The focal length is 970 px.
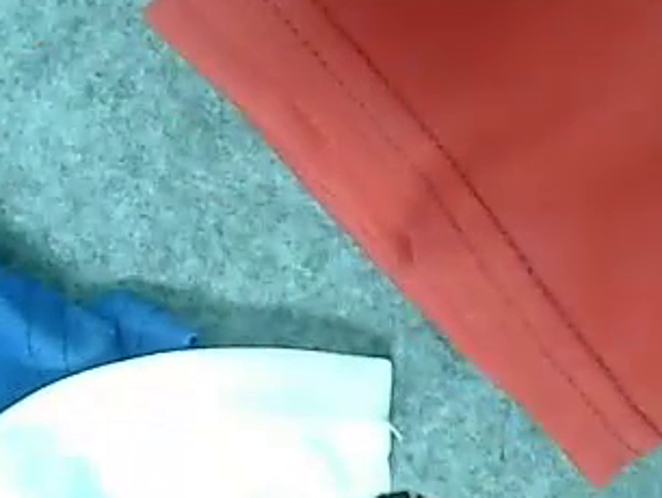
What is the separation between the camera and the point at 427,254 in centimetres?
19.3

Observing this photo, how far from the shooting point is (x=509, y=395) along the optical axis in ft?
0.651

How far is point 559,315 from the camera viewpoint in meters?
0.189

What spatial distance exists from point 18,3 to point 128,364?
0.072 m

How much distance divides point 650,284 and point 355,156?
62 millimetres

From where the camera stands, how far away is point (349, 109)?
7.50 inches

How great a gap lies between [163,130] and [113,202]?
0.018 metres

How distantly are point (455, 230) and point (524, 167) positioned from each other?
0.018m

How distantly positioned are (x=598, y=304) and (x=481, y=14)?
59mm

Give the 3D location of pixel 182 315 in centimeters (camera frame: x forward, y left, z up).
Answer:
(21.0, 3.1, -1.4)

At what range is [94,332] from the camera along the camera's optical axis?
20.2 centimetres

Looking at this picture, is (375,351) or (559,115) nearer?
(559,115)

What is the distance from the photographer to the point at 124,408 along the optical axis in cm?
19.7

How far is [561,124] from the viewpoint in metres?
0.182

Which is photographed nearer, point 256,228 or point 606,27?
point 606,27

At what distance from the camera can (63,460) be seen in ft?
0.650

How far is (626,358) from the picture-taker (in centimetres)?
18.8

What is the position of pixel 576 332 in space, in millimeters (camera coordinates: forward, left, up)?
(189, -48, -16)

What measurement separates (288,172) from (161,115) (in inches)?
1.06

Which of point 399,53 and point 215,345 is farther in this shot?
point 215,345

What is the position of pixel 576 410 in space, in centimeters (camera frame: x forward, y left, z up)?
(19.2, -5.0, -3.2)
